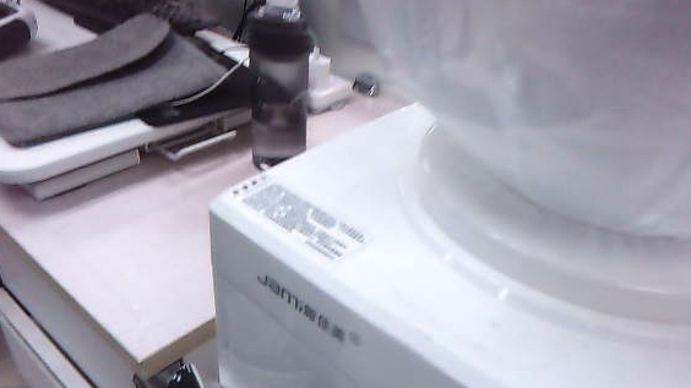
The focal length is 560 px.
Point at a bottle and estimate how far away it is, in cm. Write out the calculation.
Position in the image: (279, 38)
Edges: (255, 81), (306, 81)
Size in pixels = 306 - 255 = 51 px
True size ≈ 6.0 cm
Depth = focal length * true size / size in pixels = 560 * 6.0 / 51 = 65.9 cm
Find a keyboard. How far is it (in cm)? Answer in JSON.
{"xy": [99, 1], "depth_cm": 94.5}
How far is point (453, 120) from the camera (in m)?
0.226
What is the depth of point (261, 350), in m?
0.310
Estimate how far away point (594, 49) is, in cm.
16.0
